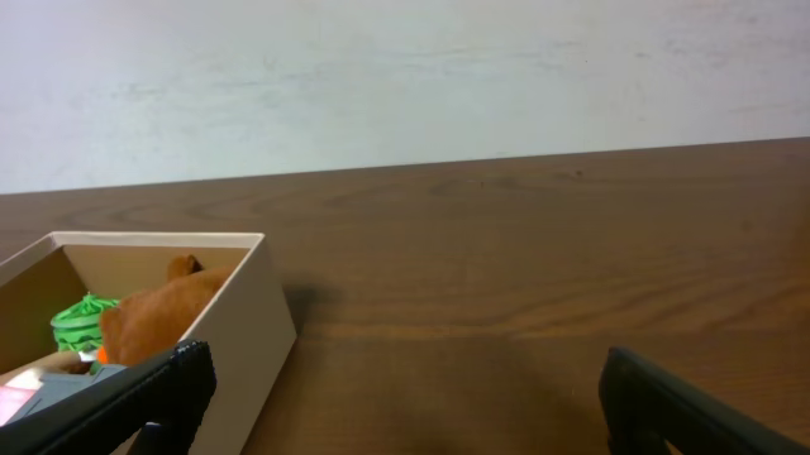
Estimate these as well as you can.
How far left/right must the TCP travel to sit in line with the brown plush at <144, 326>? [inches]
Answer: Should be 6.3 in to the left.
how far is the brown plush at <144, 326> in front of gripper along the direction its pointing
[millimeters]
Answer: Around 131 mm to go.
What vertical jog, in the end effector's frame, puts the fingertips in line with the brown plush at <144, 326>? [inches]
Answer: The TCP, moving up or down in the gripper's own frame to center on the brown plush at <144, 326>, needs to go 3.6 in down.
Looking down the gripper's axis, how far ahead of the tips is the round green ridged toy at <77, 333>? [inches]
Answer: Looks like 6.6 in.
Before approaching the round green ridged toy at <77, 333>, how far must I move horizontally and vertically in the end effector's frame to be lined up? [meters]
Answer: You'd move 0.240 m to the left and 0.125 m down.
